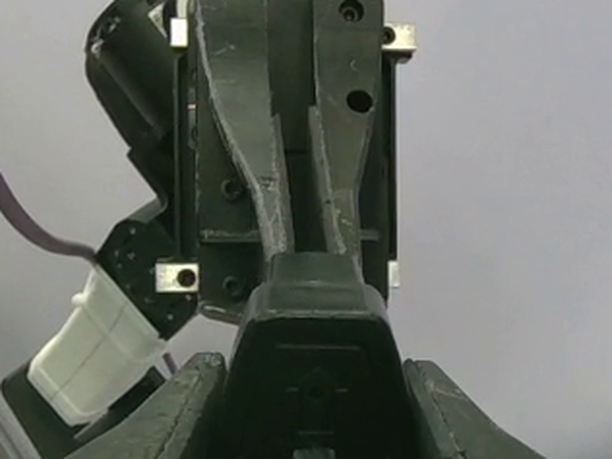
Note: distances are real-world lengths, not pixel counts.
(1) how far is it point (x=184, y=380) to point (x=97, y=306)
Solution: 34.0 centimetres.
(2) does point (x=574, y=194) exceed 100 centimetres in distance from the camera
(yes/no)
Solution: No.
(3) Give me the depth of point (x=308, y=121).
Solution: 23.7 centimetres.
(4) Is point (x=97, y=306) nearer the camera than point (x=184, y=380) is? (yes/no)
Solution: No.
